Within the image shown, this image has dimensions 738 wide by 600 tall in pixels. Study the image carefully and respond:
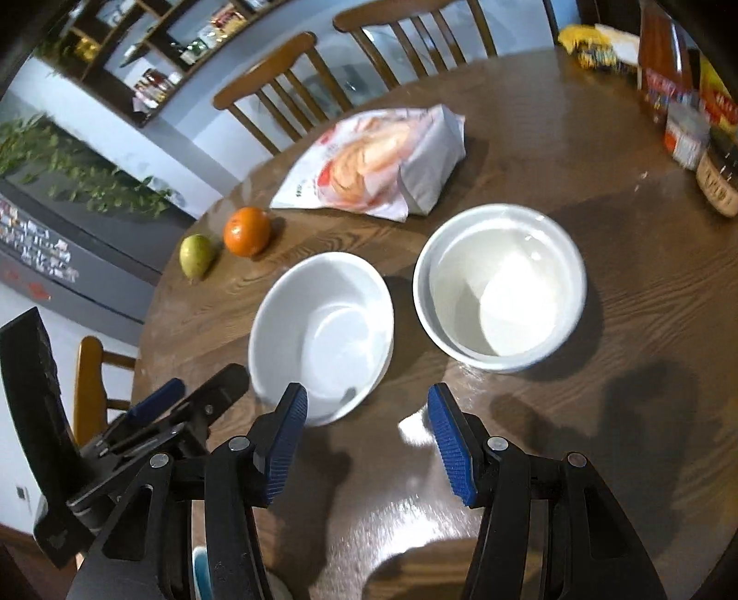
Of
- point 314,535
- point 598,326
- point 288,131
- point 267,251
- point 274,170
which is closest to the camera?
point 598,326

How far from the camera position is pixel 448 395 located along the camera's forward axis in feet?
0.35

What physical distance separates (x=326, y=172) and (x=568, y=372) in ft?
0.86

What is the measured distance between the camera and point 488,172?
0.700ft

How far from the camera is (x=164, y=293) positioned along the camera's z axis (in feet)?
1.54

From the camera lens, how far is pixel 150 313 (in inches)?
19.31

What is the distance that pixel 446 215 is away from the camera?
0.717ft

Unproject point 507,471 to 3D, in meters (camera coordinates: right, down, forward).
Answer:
(0.040, 0.044, 0.064)

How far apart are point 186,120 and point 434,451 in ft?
4.85

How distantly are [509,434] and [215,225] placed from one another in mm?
515

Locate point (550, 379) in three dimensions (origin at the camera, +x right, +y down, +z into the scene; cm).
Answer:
(11.2, 3.8, 14.4)

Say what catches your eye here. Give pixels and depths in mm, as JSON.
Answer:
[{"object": "shallow bowl", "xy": [322, 328], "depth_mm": 230}, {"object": "taller bowl", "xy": [500, 285], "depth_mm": 167}]

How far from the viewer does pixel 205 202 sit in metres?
1.16

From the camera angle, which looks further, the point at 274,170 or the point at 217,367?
the point at 274,170

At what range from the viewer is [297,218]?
1.035 ft

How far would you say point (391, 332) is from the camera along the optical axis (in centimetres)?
15.1

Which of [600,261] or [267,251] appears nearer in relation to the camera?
[600,261]

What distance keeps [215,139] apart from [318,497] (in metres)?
1.45
